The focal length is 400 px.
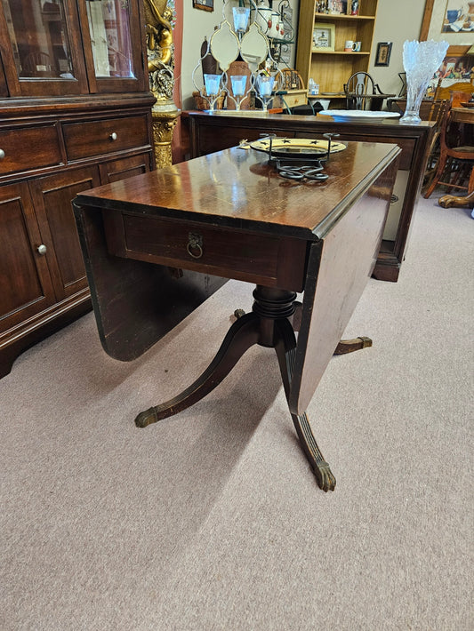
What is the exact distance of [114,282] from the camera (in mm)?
1040

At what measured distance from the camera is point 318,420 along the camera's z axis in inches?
51.9

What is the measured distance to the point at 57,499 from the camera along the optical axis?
1049 mm

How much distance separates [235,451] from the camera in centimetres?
120

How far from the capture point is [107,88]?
163 cm

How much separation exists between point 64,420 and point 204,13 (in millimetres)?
2816

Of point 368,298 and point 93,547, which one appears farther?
point 368,298

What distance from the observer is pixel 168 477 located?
112 cm

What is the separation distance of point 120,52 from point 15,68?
64cm

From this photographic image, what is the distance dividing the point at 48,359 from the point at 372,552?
1308 mm

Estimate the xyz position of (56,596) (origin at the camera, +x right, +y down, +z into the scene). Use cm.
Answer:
(-39, 60, 85)

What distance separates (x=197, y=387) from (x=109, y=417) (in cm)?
32

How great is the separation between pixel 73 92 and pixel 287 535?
5.37ft

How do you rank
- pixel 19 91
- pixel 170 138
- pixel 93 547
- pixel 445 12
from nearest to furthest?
1. pixel 93 547
2. pixel 19 91
3. pixel 170 138
4. pixel 445 12

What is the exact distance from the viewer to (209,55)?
2605 mm

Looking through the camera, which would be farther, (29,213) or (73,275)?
(73,275)

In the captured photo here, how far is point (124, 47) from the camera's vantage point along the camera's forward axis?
1.74m

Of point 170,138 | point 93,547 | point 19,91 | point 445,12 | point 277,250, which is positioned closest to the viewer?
point 277,250

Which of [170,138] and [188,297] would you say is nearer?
[188,297]

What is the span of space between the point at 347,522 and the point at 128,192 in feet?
3.20

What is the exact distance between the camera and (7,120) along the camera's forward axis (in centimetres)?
125

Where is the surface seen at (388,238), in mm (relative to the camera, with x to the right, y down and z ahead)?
(905, -460, 2371)

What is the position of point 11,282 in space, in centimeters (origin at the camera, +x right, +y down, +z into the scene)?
(-81, -12, 143)
